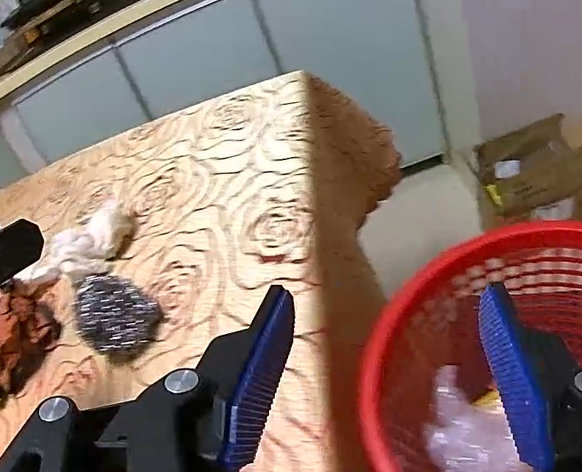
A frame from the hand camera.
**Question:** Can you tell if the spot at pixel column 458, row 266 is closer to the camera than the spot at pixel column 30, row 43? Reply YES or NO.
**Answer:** YES

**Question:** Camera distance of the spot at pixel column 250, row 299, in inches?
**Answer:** approximately 11.8 inches

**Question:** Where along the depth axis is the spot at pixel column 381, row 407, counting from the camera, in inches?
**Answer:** approximately 8.8 inches

